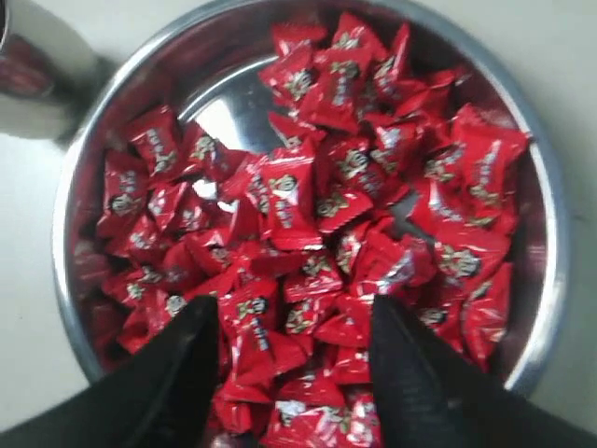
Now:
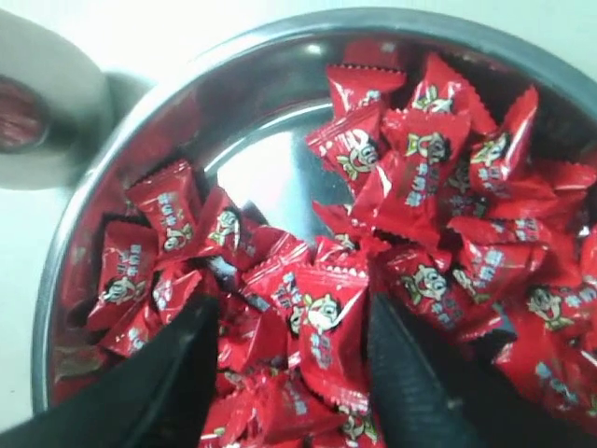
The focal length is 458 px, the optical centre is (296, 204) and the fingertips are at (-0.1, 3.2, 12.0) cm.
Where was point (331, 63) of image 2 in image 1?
[274, 23]
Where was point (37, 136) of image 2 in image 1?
[44, 89]
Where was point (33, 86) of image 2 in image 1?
[41, 47]
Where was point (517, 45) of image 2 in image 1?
out of view
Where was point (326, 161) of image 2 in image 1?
[275, 90]
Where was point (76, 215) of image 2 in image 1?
[81, 147]
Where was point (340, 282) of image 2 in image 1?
[294, 165]
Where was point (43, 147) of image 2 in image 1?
[48, 98]
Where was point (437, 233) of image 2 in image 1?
[357, 125]
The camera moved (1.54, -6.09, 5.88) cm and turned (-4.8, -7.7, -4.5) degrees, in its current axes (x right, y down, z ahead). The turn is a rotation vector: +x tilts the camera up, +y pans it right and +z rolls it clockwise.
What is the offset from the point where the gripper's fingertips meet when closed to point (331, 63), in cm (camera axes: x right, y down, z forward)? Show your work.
Match in image 1: (274, 23)
Lens distortion: small
Corrected for the turn = (274, 23) rotated by (4.8, 7.7, 4.5) degrees = (352, -23)
Shift in y = -23 - 63 = -86 px
Pixels from centre = -23 - 204 = -227 px
Depth = (focal length × move down - pixels from centre × move ahead) / shift = (458 × (-6.09) - (-227) × 5.88) / (-86) = (-2789.22 - (-1334.76)) / (-86) = -1454.46 / (-86) = 16.9 cm
Right of the camera = (x - centre x) × depth / focal length = (331 - 296) × 16.9 / 458 = 1.3 cm
Down from the camera = (y - centre y) × depth / focal length = (63 - 204) × 16.9 / 458 = -5.2 cm
Offset = (right, down, depth) - fingertips = (1.3, -5.2, 16.9) - (-0.1, 3.2, 12.0) = (1.4, -8.4, 4.9) cm
Would closing now pinch that exact spot? no
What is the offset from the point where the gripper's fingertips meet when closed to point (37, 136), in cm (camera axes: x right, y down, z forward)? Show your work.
Match in image 1: (44, 89)
Lens distortion: small
Corrected for the turn = (44, 89) rotated by (4.8, 7.7, 4.5) degrees = (124, 39)
Shift in y = 39 - 136 = -97 px
Pixels from centre = 39 - 204 = -165 px
Depth = (focal length × move down - pixels from centre × move ahead) / shift = (458 × (-6.09) - (-165) × 5.88) / (-97) = (-2789.22 - (-970.2)) / (-97) = -1819.02 / (-97) = 18.8 cm
Right of the camera ≈ -10.5 cm
Down from the camera ≈ -2.7 cm
Offset = (right, down, depth) - fingertips = (-10.5, -2.7, 18.8) - (-0.1, 3.2, 12.0) = (-10.4, -5.9, 6.8) cm
Would closing now pinch that exact spot? no
